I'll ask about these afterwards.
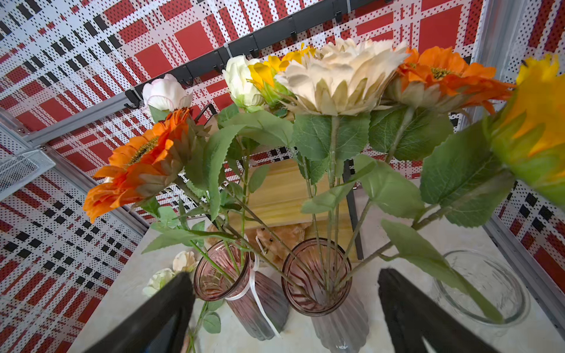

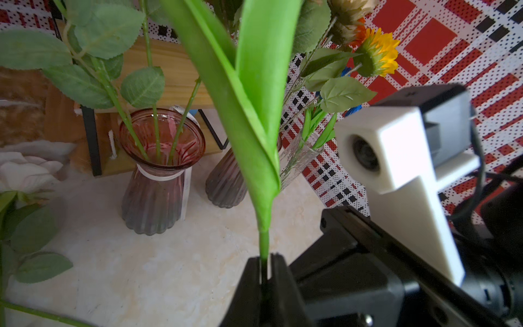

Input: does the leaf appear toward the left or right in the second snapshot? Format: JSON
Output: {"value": "left"}
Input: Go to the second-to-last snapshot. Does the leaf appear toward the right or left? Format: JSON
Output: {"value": "right"}
